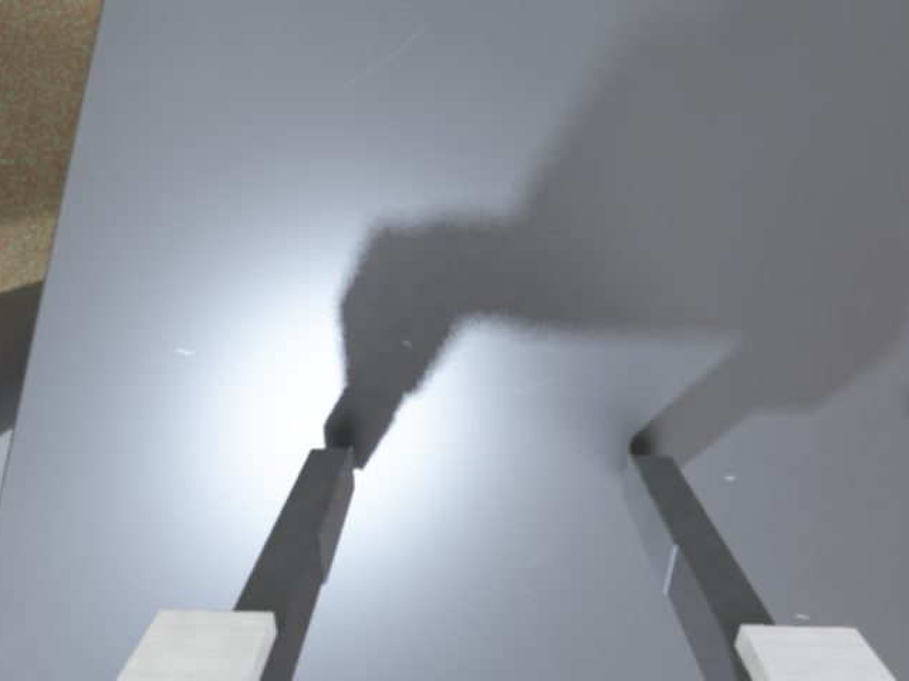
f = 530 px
- Is pixel (226, 3) to your left, gripper-wise?
- Yep.
- How far does the hand need to go straight ahead to be even with pixel (226, 3), in meters? A rough figure will do. Tell me briefly.
- 0.01 m ahead.
- You're trying to reach pixel (568, 373). Move left or right? Tell me briefly.
- My answer: right.
- Range to pixel (568, 373), in meters? A rough figure will do. Tell me briefly.
- Roughly 0.16 m from the viewpoint.
